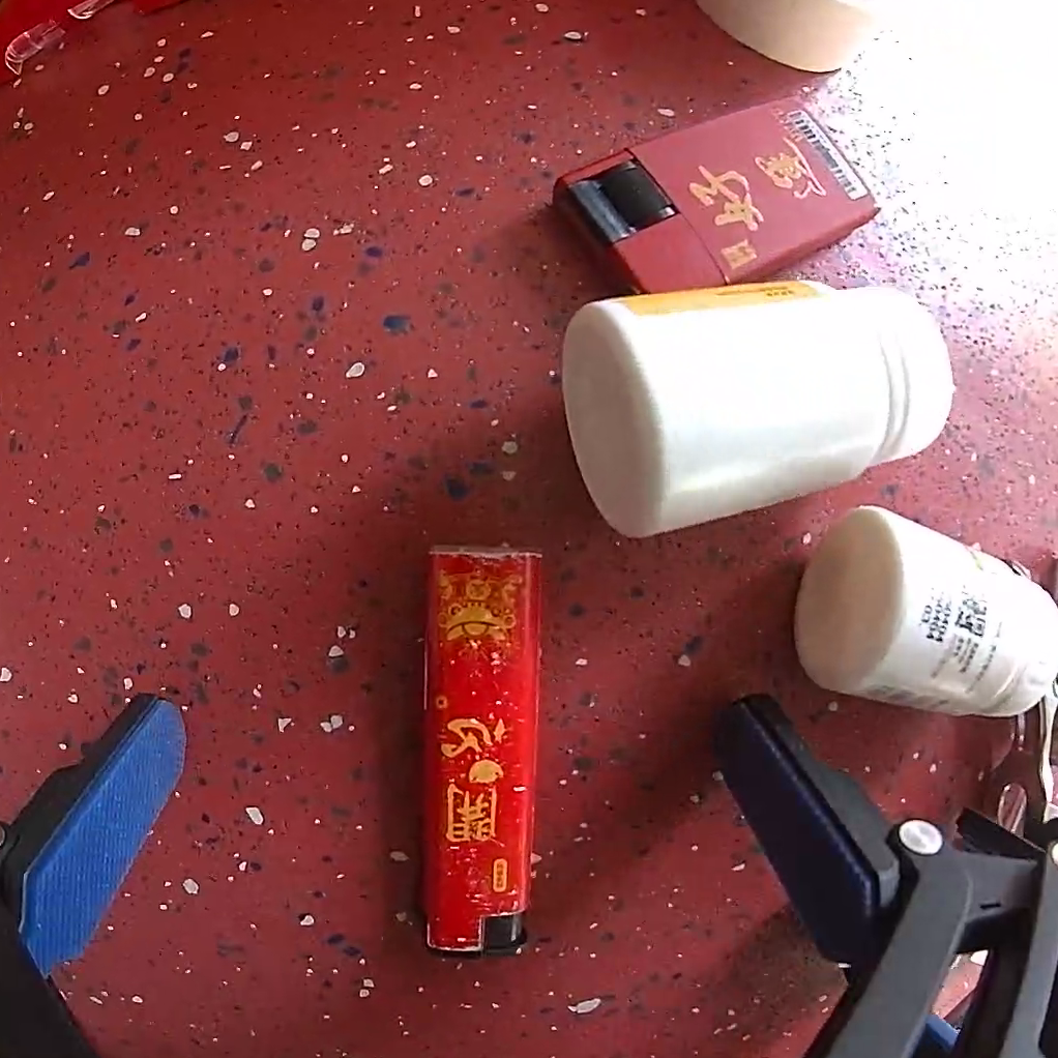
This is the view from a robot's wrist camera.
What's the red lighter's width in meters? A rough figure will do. ~0.02 metres
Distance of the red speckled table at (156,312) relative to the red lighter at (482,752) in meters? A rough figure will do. ~0.11 metres
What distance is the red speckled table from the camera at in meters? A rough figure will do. ~0.12 metres
